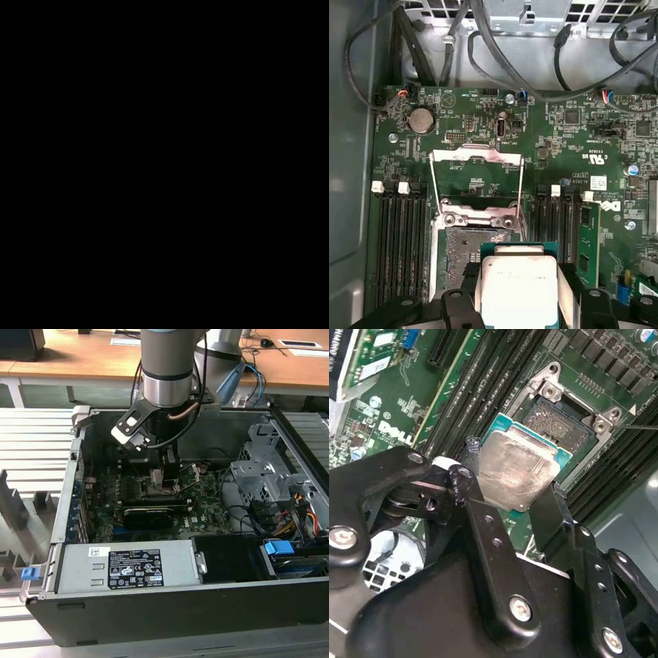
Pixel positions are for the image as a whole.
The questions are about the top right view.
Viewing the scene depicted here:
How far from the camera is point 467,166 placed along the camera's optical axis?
223 millimetres

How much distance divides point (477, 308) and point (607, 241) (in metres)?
0.128

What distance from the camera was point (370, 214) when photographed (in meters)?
0.223

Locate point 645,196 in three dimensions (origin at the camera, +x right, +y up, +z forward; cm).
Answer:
(12.3, -2.6, 21.3)

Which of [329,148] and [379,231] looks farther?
[379,231]

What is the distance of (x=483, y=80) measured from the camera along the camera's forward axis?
0.785ft

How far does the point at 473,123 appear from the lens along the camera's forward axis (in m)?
0.225

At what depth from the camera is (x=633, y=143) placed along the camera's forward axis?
21.7 centimetres

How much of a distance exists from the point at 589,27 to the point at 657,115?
0.096m

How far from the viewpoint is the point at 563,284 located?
0.445 ft

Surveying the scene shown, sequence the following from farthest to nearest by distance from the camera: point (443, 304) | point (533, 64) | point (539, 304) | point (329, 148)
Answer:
point (533, 64) → point (329, 148) → point (539, 304) → point (443, 304)

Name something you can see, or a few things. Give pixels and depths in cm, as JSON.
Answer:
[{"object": "cpu cover", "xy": [478, 153], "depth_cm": 21.8}]

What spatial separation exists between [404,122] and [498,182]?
9.2cm

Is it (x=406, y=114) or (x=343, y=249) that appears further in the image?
(x=406, y=114)

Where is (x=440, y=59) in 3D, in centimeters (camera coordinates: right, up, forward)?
(-4.7, 9.5, 24.7)

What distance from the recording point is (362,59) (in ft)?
0.687

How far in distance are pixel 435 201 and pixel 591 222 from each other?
4.78 inches

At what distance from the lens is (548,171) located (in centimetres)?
21.9
